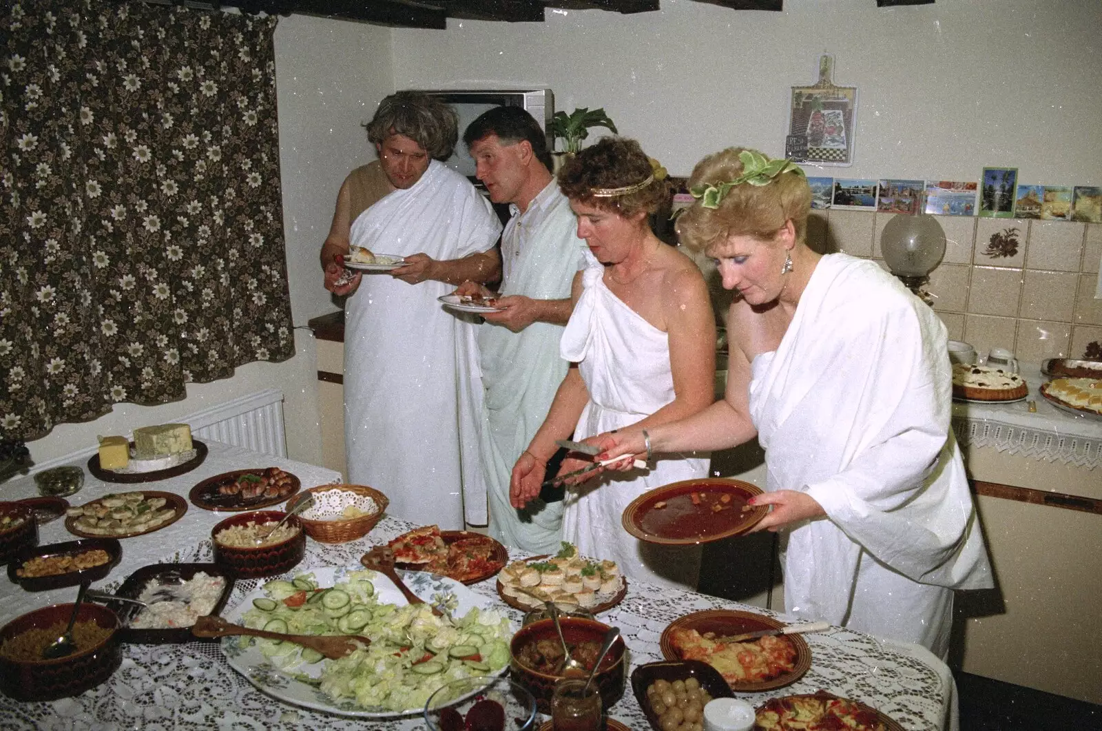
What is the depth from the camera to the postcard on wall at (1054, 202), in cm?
286.9
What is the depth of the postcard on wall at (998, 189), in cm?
294.1
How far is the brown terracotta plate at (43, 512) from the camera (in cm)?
191.1
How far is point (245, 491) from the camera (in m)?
1.963
